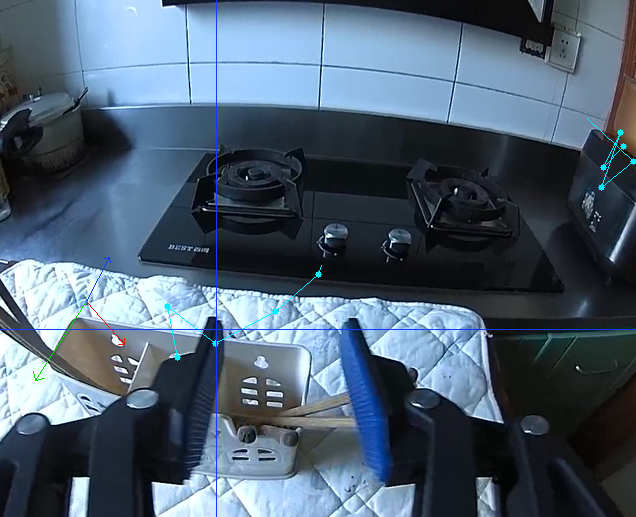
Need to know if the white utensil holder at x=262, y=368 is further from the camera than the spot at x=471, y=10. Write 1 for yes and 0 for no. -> 0
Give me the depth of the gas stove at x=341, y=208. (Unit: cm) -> 73.4
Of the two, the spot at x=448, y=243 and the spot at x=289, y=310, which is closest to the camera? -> spot at x=289, y=310
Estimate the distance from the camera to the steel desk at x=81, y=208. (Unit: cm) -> 67.6
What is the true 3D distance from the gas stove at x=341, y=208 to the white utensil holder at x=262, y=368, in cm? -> 49.3
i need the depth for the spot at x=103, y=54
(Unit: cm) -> 77.3
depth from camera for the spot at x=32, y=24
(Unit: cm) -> 69.0
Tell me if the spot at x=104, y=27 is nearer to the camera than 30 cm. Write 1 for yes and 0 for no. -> 0
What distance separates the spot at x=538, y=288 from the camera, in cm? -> 58.7
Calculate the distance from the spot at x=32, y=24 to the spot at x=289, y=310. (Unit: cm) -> 106.6
